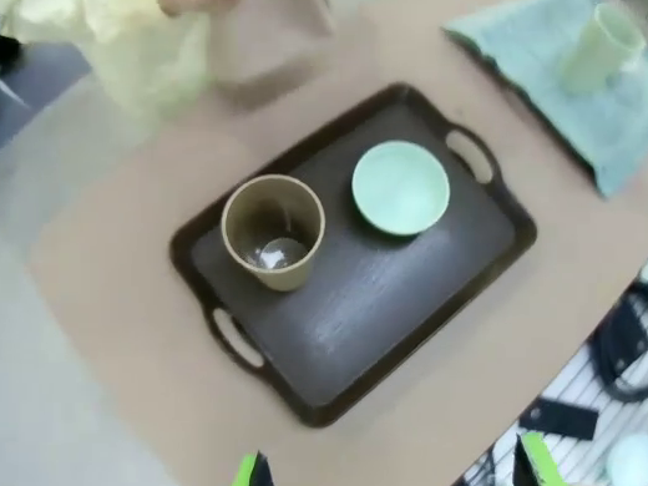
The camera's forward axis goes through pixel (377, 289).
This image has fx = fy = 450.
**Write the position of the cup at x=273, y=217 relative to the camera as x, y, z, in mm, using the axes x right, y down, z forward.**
-108, -78, 464

